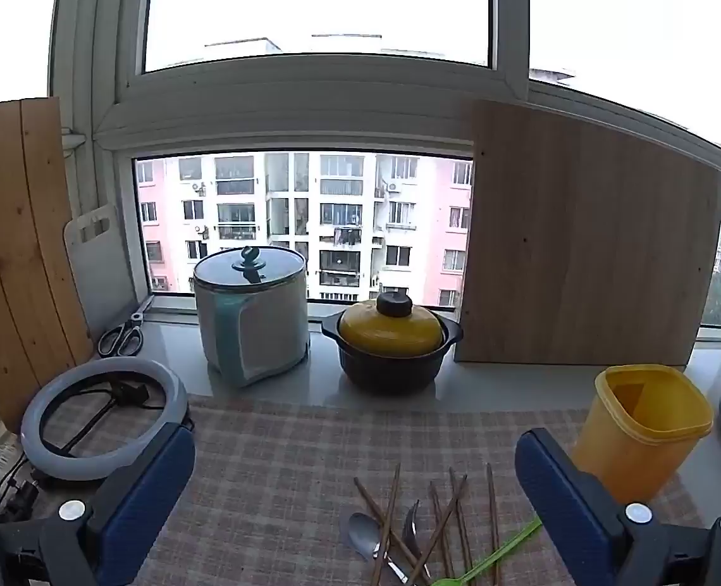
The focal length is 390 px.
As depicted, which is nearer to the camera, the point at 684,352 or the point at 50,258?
the point at 50,258

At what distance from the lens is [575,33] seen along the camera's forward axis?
0.514m

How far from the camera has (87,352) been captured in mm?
544

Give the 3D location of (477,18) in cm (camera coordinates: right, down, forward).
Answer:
(18.8, -44.5, 49.2)

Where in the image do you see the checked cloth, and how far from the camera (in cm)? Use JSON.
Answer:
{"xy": [274, 488], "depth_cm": 37.0}

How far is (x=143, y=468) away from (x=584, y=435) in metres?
0.432

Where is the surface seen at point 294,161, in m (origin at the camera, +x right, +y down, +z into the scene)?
(-0.112, -0.227, 0.640)

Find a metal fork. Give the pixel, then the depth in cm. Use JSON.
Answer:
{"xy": [413, 529], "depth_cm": 32.4}

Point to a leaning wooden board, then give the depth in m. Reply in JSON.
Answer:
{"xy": [584, 235], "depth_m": 0.549}

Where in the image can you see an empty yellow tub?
(642,425)

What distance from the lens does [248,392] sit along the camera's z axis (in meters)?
0.517

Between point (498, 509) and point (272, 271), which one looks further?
point (272, 271)

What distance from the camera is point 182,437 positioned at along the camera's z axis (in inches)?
3.52

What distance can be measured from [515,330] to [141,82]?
756mm

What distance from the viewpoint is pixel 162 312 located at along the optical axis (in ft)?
2.331

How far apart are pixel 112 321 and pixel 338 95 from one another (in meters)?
0.558

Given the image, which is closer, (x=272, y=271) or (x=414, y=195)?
(x=272, y=271)

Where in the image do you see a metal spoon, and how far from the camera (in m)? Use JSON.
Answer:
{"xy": [363, 536], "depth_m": 0.321}

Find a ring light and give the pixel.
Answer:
[103, 419]

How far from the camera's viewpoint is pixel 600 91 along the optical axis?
553 millimetres

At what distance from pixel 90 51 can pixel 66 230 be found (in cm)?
33.1

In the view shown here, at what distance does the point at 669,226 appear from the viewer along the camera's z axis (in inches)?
20.93

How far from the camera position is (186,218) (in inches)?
26.77
